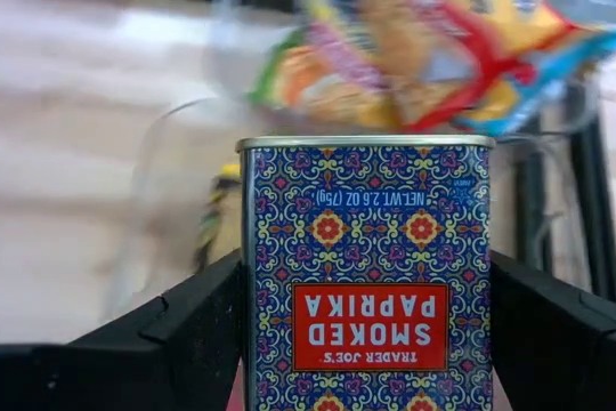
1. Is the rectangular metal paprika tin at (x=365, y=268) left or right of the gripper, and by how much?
2 mm left
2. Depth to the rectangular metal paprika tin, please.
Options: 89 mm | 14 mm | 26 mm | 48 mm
89 mm
